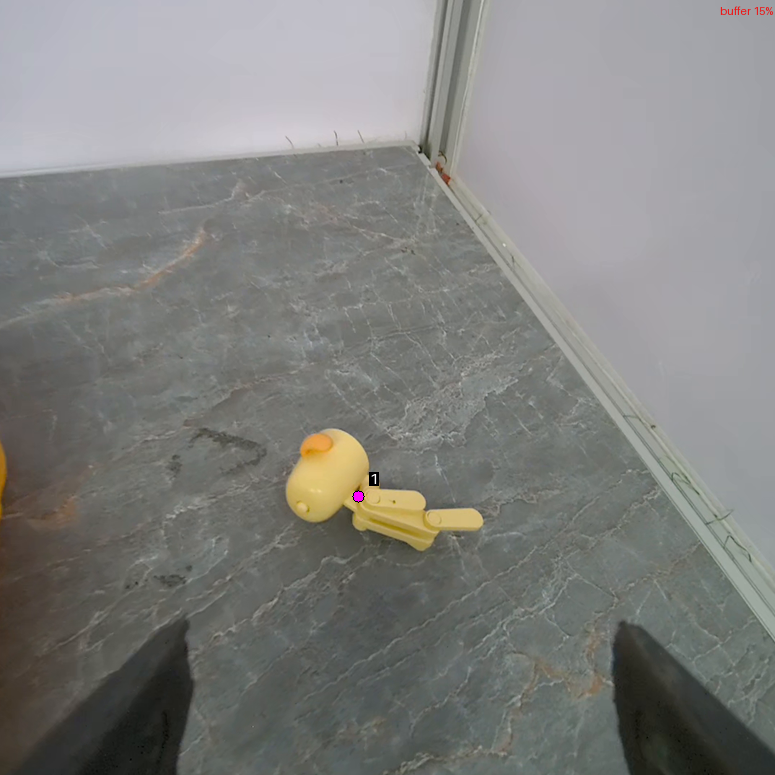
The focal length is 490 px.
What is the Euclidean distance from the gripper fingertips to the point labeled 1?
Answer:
Something like 5.5 inches.
